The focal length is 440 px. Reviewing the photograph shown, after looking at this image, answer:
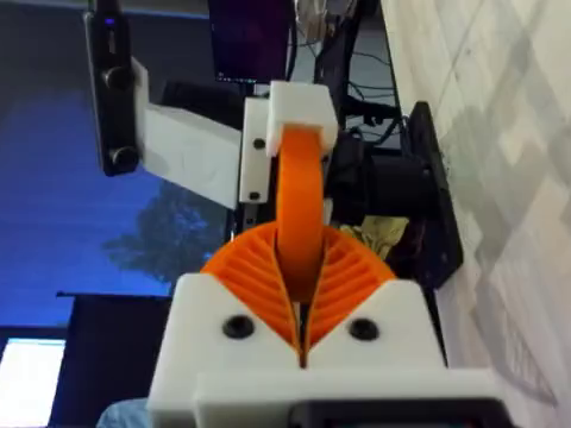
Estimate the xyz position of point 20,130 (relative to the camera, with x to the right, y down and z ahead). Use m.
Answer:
(-1.595, -0.507, 2.634)

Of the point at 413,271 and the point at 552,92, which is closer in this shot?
the point at 552,92

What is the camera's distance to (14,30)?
9.583ft

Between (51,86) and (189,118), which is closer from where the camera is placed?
(189,118)

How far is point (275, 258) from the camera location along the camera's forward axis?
174 millimetres

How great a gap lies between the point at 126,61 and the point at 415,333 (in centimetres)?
27.2

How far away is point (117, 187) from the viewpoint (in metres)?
2.55

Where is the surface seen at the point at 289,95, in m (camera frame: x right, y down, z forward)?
(0.002, -0.064, 0.235)

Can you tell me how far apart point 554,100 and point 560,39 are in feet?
0.12

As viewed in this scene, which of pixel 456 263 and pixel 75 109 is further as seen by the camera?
pixel 75 109

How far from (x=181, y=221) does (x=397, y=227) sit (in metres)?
2.14

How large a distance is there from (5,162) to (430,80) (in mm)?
2734

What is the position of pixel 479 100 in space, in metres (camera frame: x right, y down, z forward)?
(0.165, -0.096, 0.365)

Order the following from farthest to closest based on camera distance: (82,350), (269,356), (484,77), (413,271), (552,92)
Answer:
(82,350) > (413,271) > (484,77) > (552,92) > (269,356)

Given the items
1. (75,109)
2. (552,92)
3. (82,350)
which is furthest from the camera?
(75,109)

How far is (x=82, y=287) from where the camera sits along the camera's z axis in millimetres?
2313

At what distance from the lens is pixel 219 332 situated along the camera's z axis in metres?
0.14

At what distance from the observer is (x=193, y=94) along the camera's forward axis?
355 mm

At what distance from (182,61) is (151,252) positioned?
1.46m

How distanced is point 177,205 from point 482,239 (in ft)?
7.68

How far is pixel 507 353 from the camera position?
0.31m

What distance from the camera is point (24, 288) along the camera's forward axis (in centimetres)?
228.5

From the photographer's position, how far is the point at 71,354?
5.808 ft
